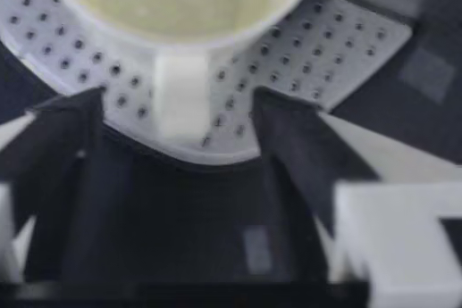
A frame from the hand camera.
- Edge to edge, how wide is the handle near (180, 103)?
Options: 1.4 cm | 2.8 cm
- 1.4 cm
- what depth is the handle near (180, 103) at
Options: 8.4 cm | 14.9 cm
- 14.9 cm
